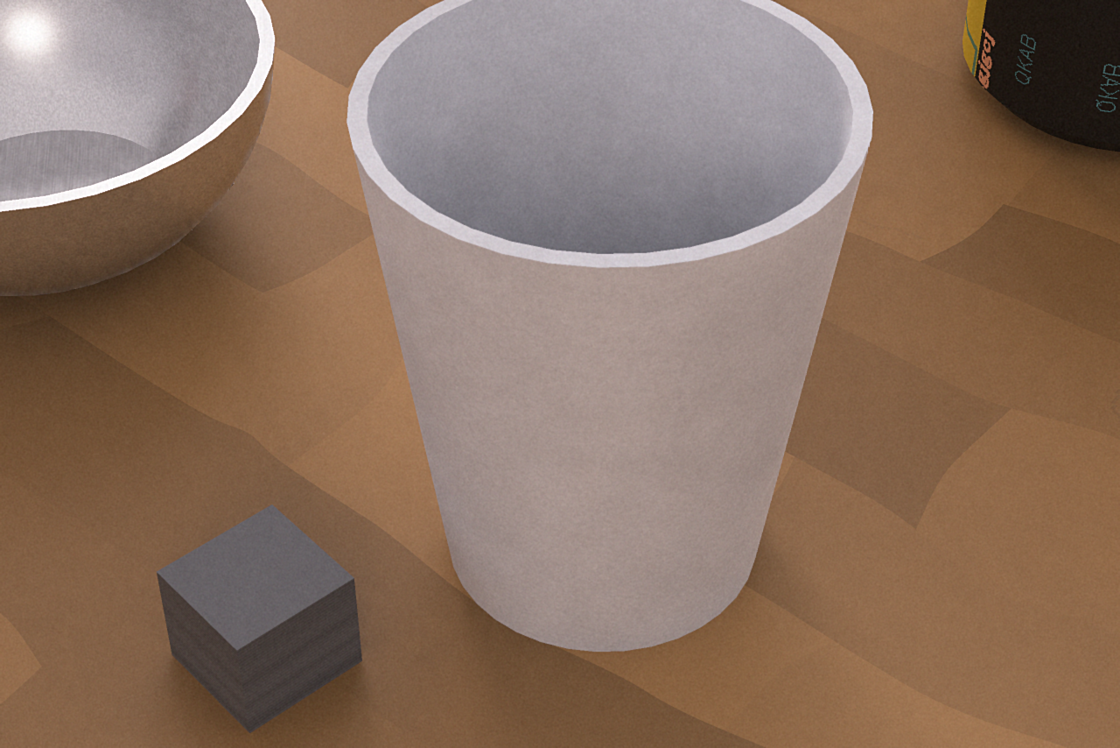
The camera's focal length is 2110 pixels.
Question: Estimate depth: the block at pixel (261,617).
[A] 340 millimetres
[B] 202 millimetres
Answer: A

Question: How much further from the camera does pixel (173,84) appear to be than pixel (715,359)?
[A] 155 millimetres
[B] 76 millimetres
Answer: A

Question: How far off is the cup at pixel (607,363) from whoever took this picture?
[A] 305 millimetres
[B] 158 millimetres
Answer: A

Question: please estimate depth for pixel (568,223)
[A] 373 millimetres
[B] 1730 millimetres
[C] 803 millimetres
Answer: A

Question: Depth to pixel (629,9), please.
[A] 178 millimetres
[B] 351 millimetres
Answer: B

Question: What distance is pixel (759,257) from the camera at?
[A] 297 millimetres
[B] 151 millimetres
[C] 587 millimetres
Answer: A

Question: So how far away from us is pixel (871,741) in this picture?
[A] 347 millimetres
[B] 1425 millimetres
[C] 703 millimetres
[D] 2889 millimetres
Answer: A

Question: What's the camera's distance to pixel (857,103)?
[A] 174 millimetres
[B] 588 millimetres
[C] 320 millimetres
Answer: C

